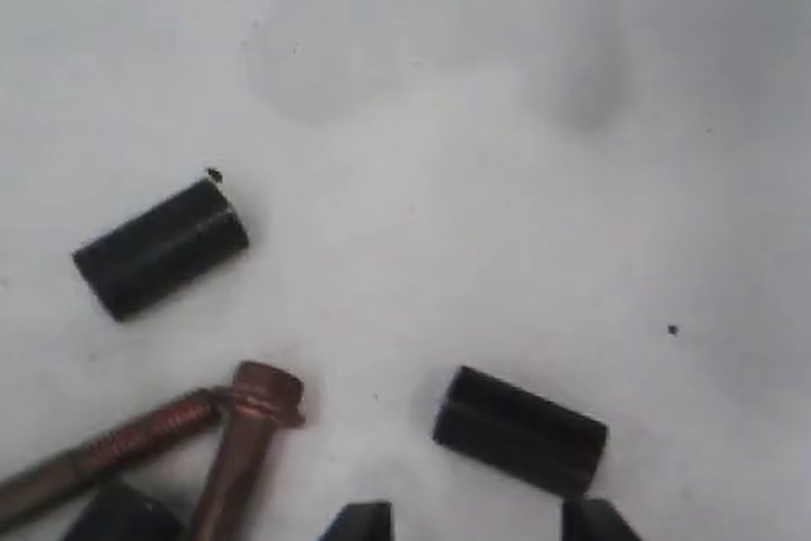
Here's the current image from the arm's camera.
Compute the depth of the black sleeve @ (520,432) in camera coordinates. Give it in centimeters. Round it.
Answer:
~18 cm
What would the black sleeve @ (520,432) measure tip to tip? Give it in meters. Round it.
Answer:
~0.03 m
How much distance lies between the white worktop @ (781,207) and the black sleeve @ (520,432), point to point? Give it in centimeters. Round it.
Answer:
~9 cm
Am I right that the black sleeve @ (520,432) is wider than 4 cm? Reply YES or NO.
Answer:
NO
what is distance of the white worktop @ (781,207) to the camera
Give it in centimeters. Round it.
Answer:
~22 cm
